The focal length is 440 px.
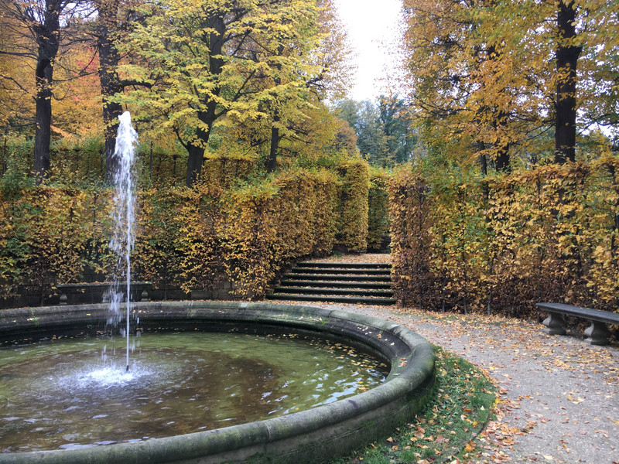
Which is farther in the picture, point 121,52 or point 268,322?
point 121,52

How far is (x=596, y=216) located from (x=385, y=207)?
1249cm

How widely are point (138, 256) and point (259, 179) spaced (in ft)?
12.0

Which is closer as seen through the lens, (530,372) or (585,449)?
(585,449)

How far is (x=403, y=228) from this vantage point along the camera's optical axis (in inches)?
428

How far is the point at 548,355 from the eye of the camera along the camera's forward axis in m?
6.44

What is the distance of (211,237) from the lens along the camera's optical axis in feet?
37.1

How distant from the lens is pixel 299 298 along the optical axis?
11.5 meters

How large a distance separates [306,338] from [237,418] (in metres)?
3.28

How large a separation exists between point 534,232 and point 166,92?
32.5 feet

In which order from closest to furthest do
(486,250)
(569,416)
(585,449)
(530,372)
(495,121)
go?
(585,449)
(569,416)
(530,372)
(486,250)
(495,121)

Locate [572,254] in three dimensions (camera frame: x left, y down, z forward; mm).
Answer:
(-4797, 403, 8086)

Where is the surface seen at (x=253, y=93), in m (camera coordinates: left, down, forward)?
(1.71, -4.20, 13.48)

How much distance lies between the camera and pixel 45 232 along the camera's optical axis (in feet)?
33.4

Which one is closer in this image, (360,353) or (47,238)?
(360,353)

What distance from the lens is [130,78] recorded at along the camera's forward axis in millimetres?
12734

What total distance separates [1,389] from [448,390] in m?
5.02

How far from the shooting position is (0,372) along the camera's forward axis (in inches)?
221

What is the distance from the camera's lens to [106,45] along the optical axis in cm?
1393

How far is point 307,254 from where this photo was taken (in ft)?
48.1

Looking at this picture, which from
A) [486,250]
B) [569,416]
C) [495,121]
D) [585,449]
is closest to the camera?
[585,449]

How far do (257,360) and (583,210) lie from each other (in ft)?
20.4

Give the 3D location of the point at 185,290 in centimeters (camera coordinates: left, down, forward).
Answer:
(315, 148, 1124)
